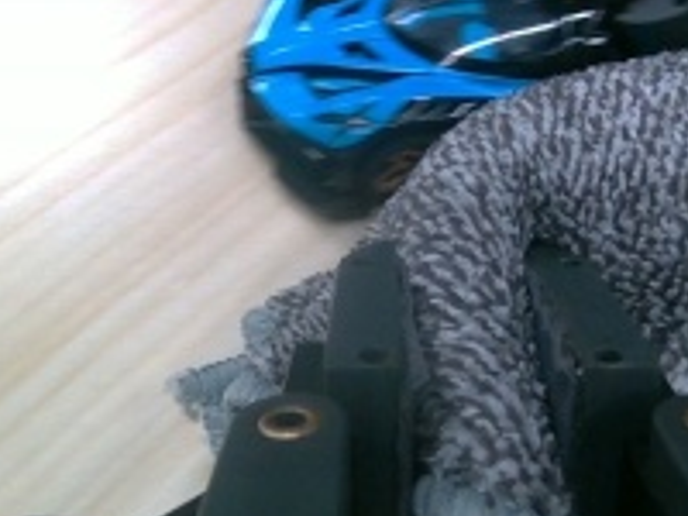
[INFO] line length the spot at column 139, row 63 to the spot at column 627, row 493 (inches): 6.1
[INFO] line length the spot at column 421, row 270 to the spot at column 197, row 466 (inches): 2.6
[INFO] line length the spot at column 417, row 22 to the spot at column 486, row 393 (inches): 4.0
